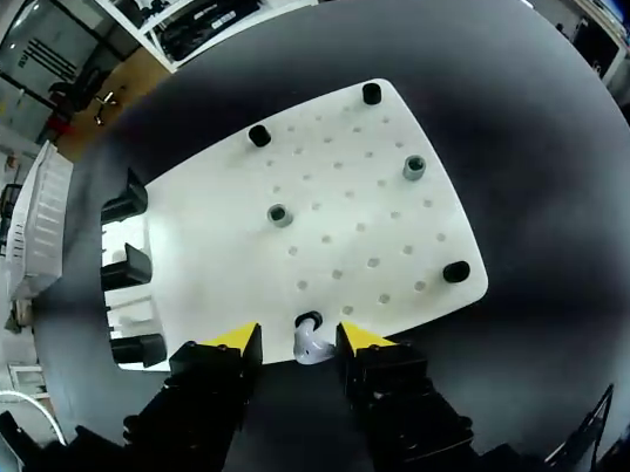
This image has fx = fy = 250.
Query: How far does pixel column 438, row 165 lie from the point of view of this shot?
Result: 13.0 cm.
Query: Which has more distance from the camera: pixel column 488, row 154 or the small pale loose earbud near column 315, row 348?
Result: Pixel column 488, row 154.
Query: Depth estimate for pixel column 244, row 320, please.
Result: 13.8 cm.
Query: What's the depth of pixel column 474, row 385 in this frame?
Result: 10.5 cm.
